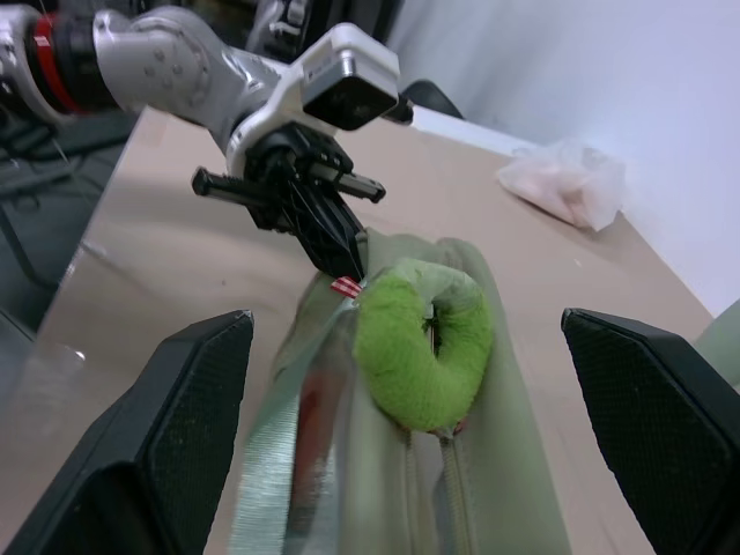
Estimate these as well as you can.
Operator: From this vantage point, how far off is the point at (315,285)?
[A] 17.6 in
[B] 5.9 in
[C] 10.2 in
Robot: C
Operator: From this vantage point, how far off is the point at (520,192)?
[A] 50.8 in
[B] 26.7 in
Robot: B
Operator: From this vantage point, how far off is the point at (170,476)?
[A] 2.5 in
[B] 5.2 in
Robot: A
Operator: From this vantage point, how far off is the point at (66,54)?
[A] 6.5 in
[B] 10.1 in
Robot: B
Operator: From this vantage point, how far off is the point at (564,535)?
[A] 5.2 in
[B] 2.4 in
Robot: A
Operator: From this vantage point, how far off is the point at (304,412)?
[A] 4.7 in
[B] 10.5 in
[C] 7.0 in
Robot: C
